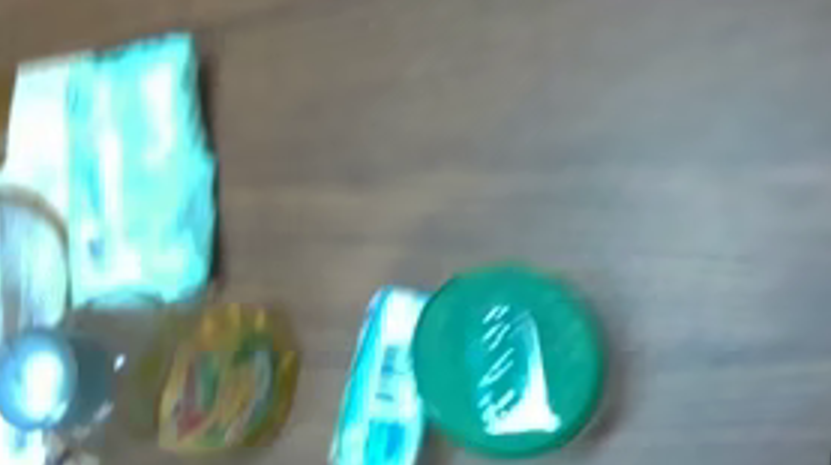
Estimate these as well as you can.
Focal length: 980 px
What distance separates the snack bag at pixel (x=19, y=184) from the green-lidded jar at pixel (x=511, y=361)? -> 27.4 centimetres
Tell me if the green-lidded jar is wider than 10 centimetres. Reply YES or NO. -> NO
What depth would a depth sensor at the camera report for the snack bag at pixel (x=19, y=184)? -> 48.3 centimetres
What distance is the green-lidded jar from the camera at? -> 32.9 centimetres
